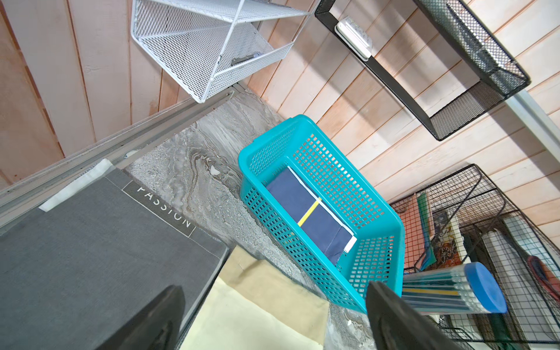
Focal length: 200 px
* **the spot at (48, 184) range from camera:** 11.3 inches
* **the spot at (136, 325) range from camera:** 2.7 inches
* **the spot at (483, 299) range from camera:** 11.0 inches
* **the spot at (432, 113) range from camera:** 19.1 inches
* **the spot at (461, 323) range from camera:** 18.4 inches
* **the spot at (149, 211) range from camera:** 11.5 inches
